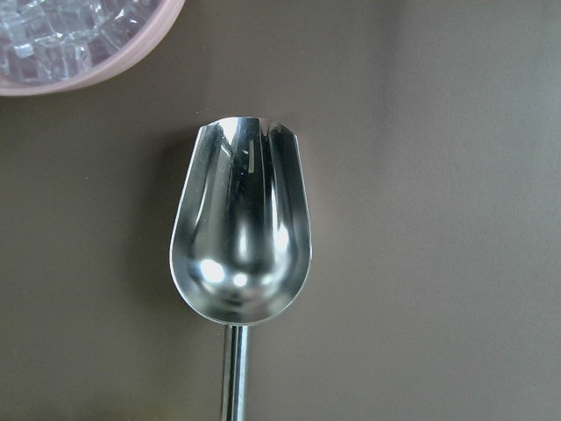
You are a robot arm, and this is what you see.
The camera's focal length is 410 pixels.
What is the depth value of the steel scoop located at (x=240, y=237)? (Unit: millimetres) Tell me briefly.
I'd say 297 mm.
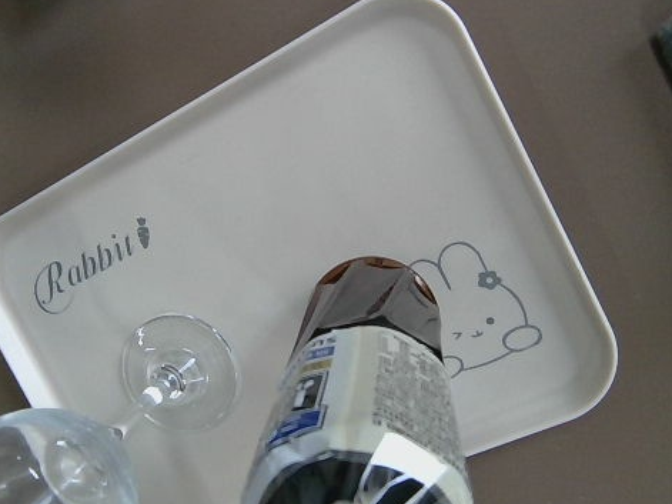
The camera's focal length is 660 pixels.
What is the depth value of the bear drawing located at (x=475, y=311)? (Unit: millimetres) Tell me briefly.
I'd say 335 mm.
